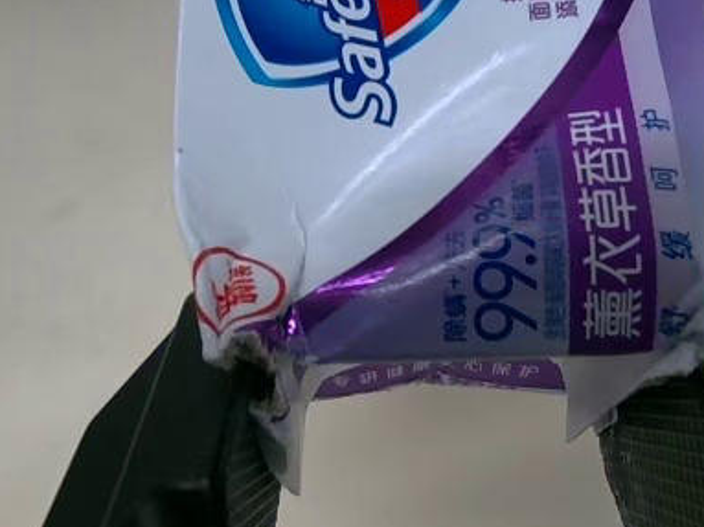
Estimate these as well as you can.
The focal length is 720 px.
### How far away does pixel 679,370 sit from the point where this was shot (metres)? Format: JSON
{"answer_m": 0.066}

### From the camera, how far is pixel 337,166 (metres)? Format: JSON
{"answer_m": 0.069}

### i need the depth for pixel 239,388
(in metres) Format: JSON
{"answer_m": 0.068}

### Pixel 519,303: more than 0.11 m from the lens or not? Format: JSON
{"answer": false}

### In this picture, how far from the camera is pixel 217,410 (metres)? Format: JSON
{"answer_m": 0.066}

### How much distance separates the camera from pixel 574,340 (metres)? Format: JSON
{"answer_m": 0.063}

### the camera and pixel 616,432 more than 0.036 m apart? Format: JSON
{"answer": true}

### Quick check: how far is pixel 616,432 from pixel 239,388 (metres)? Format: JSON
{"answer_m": 0.044}

